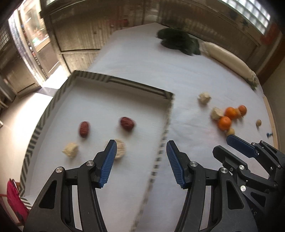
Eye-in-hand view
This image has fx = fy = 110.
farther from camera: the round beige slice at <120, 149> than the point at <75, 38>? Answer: No
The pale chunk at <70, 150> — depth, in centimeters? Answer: 13.6 centimeters
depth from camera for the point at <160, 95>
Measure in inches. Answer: 7.6 inches
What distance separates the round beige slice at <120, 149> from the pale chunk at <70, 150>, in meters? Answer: 0.078 meters
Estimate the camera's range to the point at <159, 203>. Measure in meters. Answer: 0.134 meters
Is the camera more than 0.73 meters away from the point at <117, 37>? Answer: No
